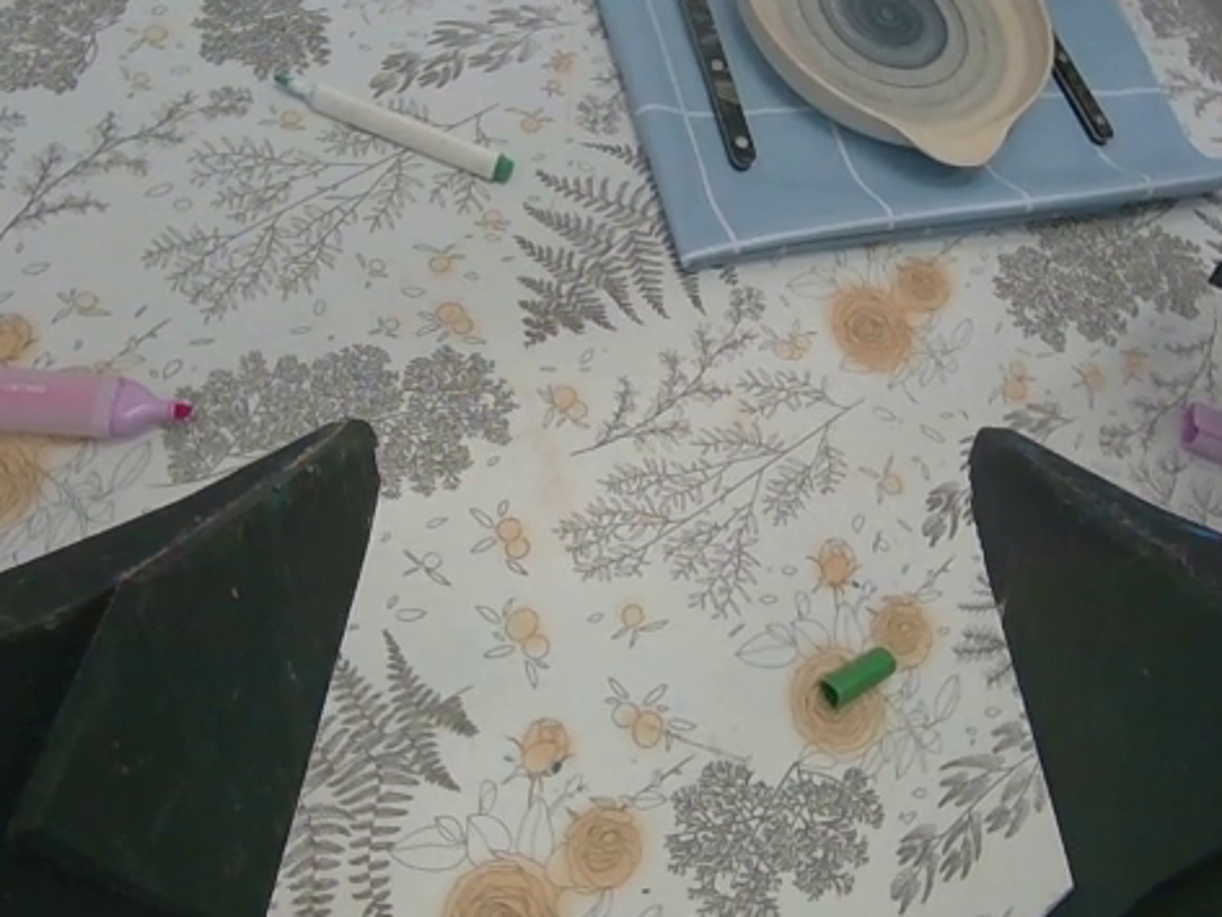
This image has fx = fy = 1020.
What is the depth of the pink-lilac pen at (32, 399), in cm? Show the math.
Physical span ~ 2.3 cm
Opposite edges: (30, 434), (34, 369)
Span in the image = sqrt((34 - 30)**2 + (434 - 369)**2) = 65 px
Depth = focal length * physical span / span in the image = 1020 * 2.3 / 65 = 36.1 cm
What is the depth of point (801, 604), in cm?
41.4
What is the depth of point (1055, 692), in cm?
11.8
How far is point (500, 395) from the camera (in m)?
0.419
